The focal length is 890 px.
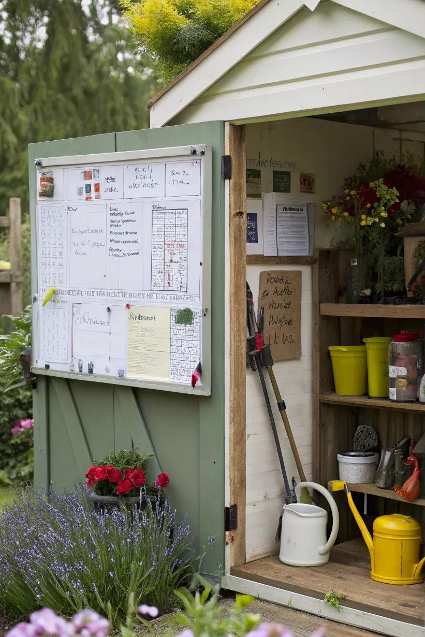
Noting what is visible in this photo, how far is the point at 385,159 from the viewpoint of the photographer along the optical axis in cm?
551

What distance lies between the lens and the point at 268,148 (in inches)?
192

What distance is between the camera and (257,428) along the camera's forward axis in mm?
4752

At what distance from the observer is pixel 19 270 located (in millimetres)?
7980

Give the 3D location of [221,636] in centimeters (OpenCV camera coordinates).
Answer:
(2, 79, 221)

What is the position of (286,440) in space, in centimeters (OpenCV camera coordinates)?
(41, 68, 497)

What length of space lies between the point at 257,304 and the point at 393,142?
61.0 inches

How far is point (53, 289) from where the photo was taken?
5.23m

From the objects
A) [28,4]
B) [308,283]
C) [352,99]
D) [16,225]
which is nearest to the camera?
[352,99]

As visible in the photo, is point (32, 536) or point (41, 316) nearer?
point (32, 536)

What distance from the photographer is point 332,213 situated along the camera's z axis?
499 cm

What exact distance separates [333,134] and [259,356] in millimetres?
1460

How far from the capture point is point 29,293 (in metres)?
8.38

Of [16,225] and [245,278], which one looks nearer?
[245,278]

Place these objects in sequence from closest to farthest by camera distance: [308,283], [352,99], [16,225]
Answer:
[352,99] < [308,283] < [16,225]

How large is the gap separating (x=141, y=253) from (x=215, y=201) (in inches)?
21.4

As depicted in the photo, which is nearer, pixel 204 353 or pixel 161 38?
pixel 204 353

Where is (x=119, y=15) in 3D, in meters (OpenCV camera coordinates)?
(-1.31, -4.24, 12.56)

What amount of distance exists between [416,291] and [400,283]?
19cm

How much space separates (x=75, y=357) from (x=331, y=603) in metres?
2.00

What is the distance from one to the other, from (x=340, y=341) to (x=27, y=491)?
2.09 metres

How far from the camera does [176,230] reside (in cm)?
455

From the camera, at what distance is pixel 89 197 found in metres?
5.00
